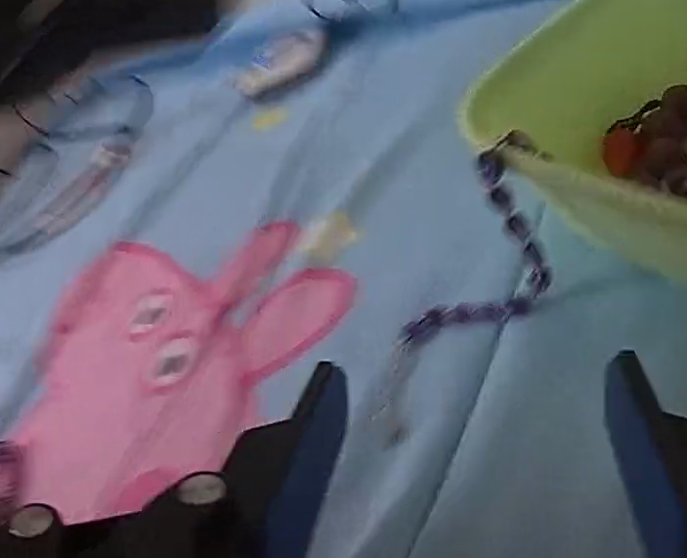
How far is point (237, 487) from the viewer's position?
0.085 m

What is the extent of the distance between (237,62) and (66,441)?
338 mm

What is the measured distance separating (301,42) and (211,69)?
0.402 ft

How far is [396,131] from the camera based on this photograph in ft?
0.948

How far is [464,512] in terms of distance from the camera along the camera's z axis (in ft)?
0.483

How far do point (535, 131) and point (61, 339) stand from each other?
0.912 feet

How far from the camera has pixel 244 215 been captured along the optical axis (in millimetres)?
305

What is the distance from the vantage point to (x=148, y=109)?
0.524 m

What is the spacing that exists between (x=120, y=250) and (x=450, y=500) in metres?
0.270

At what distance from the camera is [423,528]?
150 millimetres

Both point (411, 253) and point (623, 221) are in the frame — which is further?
point (411, 253)

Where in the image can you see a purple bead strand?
[518, 233]

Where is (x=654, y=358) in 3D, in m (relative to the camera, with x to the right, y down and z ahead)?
(0.083, 0.023, 0.147)

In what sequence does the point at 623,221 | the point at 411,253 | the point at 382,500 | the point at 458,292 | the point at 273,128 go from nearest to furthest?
the point at 623,221
the point at 382,500
the point at 458,292
the point at 411,253
the point at 273,128

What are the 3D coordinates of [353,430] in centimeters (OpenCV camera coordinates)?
(0.2, 4.7, 18.4)

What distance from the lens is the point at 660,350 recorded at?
14.7cm

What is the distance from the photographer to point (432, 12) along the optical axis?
35.7 cm

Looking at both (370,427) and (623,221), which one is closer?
(623,221)
